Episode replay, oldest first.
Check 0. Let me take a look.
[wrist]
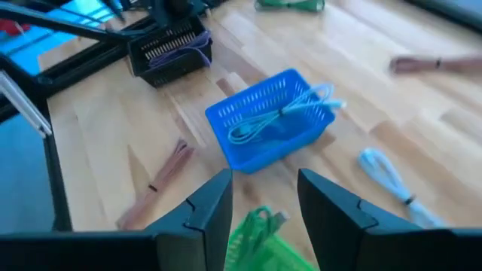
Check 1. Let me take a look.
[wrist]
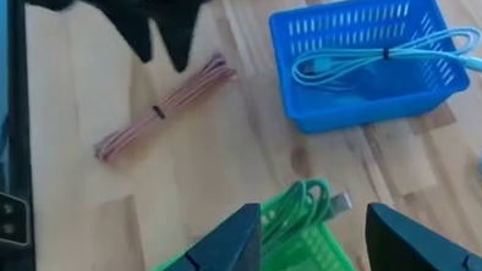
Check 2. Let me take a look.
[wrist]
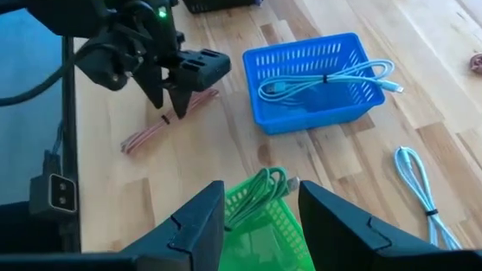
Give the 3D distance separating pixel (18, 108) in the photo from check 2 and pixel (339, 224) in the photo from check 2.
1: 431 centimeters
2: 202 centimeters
2
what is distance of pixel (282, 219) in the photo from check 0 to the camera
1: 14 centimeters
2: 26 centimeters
2
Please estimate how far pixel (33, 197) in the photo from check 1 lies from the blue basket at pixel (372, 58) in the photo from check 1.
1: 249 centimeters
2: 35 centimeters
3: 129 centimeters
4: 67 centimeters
2
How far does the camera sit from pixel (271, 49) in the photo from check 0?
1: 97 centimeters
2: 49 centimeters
2
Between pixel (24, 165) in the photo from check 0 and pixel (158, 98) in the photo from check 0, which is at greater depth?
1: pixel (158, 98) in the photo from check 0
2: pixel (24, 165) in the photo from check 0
2
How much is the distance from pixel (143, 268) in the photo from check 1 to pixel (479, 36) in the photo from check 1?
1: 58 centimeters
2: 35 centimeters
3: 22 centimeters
2
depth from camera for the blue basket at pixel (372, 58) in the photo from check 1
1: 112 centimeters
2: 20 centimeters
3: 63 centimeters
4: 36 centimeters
4
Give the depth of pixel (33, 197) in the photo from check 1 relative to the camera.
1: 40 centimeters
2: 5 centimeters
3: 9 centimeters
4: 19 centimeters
1
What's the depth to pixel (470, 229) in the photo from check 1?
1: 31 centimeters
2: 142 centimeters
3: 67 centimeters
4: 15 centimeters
1
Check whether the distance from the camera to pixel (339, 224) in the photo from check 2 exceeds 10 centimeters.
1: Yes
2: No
2
